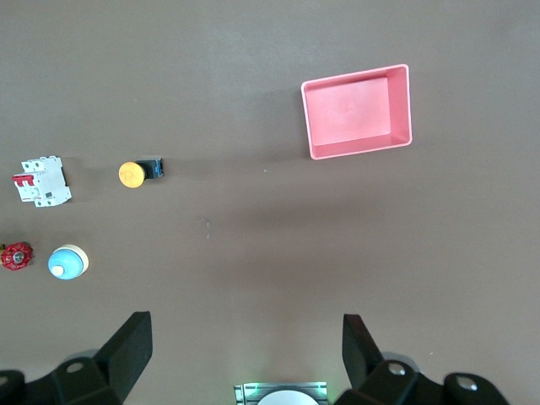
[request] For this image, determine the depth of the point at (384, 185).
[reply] 55.5 cm
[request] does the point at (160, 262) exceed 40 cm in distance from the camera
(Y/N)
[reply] Y
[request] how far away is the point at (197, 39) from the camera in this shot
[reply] 49.7 cm
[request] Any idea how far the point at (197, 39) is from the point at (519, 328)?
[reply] 78.7 cm
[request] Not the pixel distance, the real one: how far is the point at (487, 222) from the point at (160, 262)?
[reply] 59.6 cm
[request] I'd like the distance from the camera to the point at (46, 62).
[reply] 51.5 cm
